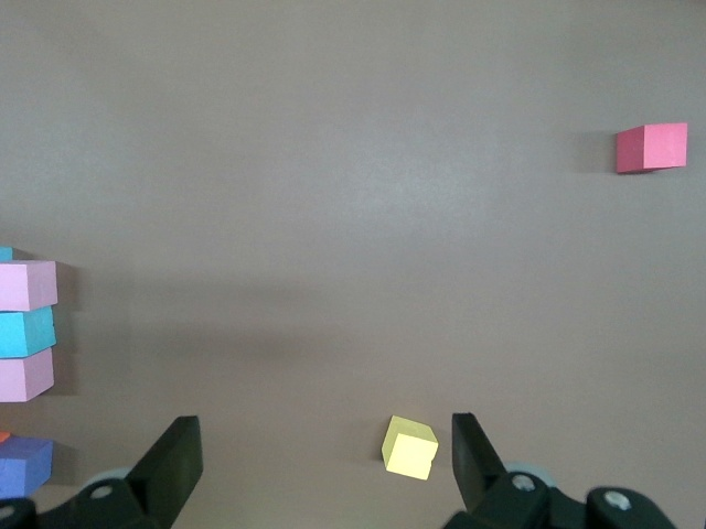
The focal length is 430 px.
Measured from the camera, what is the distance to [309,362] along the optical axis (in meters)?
0.649

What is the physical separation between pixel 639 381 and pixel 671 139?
14.71 inches

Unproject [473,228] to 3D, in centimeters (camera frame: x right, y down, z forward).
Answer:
(17.7, -5.6, 64.0)

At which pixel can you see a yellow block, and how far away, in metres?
(409, 449), 0.610 metres

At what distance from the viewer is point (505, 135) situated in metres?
0.628

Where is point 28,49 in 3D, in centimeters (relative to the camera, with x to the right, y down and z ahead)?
(-45.2, -30.0, 58.5)

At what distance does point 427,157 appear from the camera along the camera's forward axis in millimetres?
626

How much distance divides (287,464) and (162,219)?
0.418 metres

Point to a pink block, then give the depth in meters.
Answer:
(651, 148), 0.585 meters

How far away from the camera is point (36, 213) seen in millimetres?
608

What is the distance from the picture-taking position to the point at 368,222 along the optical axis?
0.632 m

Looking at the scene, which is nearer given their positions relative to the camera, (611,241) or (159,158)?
(159,158)

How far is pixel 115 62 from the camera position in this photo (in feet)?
1.943

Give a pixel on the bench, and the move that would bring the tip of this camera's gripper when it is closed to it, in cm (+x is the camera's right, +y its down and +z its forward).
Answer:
(331,165), offset (-2.4, -20.6, 45.7)

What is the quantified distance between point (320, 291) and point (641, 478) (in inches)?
24.08

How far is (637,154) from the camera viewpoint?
602 millimetres

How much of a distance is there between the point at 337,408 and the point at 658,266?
54.7cm

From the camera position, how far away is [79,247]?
2.019 feet

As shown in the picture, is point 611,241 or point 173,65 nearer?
point 173,65
